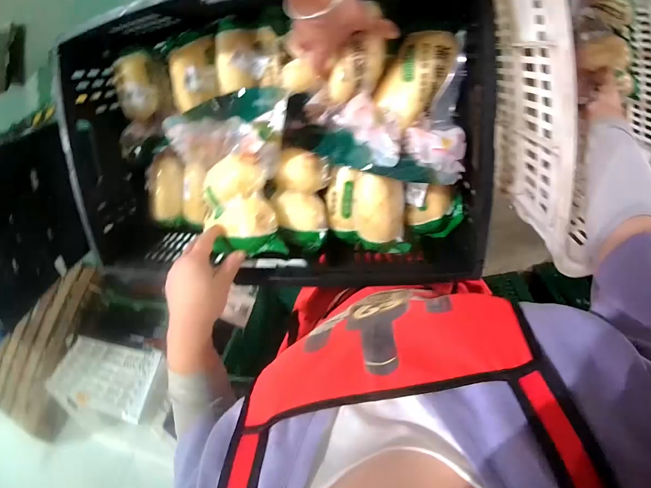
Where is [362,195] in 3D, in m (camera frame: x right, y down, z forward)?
(0.050, -0.065, 0.451)

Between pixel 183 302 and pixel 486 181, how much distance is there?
380mm

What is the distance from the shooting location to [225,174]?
424 millimetres

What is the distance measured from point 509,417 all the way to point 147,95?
2.003ft

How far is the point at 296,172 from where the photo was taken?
433mm

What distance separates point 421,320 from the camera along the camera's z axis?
25.5 cm

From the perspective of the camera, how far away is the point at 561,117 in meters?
0.24

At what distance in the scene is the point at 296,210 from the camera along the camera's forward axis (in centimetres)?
45.4

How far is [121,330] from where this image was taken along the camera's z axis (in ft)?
4.27

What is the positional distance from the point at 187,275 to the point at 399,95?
33.3 centimetres

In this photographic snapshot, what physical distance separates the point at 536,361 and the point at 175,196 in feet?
1.84

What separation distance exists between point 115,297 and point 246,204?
4.645 feet

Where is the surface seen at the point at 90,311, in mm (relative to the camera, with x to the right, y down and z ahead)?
(-1211, 384, 1409)

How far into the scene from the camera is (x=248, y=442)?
0.21 metres

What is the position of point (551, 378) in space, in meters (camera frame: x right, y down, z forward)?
(0.146, 0.093, 0.172)

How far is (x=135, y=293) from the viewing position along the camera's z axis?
4.744 feet

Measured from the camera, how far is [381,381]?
0.22 m
